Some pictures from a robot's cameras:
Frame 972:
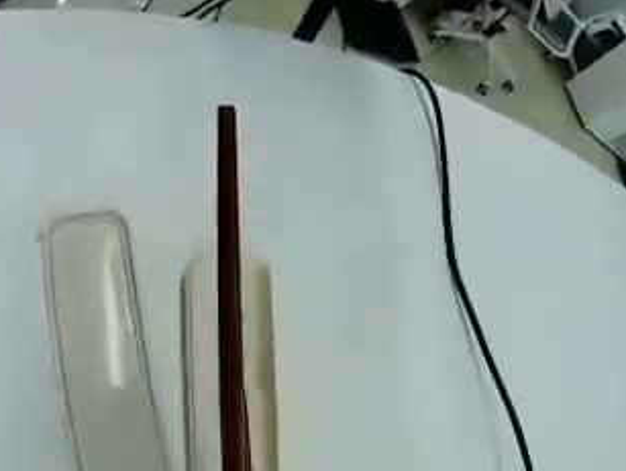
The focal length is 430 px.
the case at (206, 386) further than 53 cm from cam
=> no
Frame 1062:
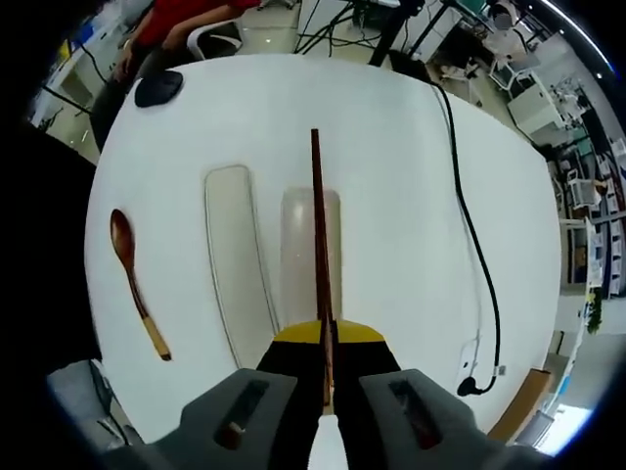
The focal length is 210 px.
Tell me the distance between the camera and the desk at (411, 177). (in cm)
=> 23.6 cm
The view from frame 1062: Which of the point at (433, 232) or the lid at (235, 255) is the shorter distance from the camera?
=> the lid at (235, 255)
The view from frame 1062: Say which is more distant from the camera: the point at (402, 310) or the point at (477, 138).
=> the point at (477, 138)
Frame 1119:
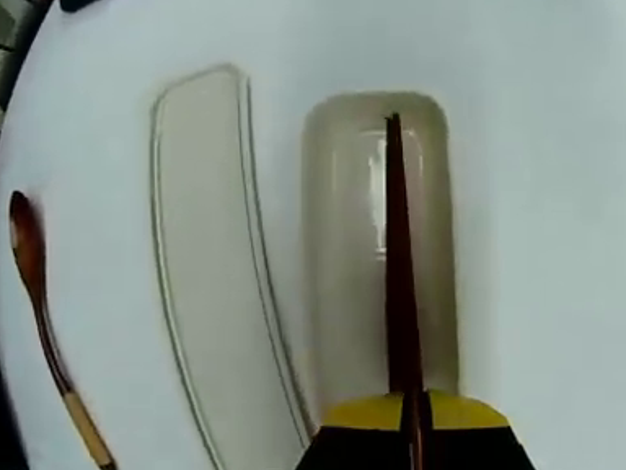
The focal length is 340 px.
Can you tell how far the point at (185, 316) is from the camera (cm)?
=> 14.8 cm
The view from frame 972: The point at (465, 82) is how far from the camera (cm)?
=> 195.4 cm
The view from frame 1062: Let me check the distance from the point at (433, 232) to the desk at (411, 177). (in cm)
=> 7.5 cm
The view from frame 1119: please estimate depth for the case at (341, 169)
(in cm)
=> 14.0 cm
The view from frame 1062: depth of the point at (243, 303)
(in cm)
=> 18.2 cm
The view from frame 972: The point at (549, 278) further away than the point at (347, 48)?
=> no
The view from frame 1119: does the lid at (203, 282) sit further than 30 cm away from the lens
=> no
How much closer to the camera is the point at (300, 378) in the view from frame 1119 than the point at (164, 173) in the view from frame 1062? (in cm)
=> 4.9 cm
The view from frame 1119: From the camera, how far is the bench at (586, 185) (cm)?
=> 12.0 cm
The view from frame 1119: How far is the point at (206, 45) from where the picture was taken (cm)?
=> 16.5 cm
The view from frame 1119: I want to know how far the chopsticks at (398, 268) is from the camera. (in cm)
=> 12.2 cm
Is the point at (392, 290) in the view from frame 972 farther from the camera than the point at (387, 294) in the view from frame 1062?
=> yes
